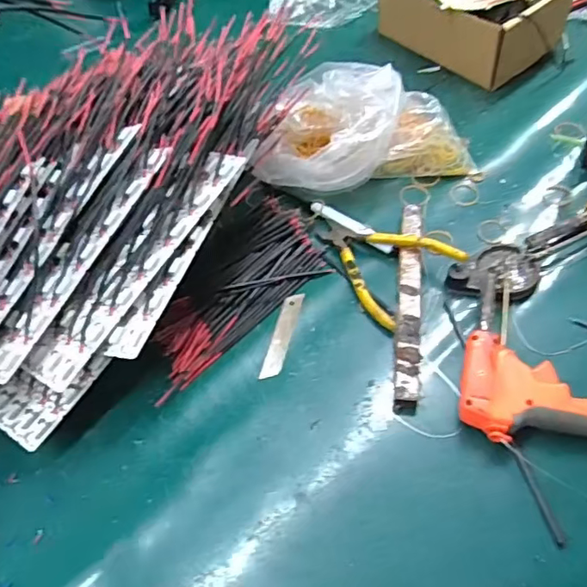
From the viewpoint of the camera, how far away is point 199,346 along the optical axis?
0.52 m

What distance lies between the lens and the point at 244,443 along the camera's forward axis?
46.4 cm

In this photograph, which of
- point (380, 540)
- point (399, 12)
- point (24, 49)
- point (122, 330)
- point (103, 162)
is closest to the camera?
point (380, 540)

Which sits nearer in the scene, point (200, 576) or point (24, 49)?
point (200, 576)

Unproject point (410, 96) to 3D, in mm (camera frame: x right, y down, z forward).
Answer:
(131, -216, 618)

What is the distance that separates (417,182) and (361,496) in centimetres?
36.0

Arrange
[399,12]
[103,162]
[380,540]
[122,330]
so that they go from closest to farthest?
[380,540] → [122,330] → [103,162] → [399,12]

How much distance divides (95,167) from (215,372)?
209 millimetres

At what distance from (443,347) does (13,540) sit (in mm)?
386

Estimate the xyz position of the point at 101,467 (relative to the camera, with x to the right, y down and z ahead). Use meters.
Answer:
(-0.157, 0.145, 0.462)

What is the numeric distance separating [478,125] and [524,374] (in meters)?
0.36

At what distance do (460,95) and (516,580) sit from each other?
58.7 centimetres

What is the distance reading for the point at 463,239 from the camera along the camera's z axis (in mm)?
565

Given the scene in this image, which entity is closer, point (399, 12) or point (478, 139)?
point (478, 139)

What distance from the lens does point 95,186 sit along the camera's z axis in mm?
510

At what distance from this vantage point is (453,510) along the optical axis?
0.40m

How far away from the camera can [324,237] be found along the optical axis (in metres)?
0.58

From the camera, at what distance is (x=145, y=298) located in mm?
451

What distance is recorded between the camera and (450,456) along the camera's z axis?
43.1 centimetres

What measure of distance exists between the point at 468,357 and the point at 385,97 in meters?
0.28

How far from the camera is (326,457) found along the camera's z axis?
44.6 centimetres

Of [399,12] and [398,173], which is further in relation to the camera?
[399,12]

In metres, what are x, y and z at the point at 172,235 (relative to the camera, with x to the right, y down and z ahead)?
(-0.097, -0.046, 0.471)
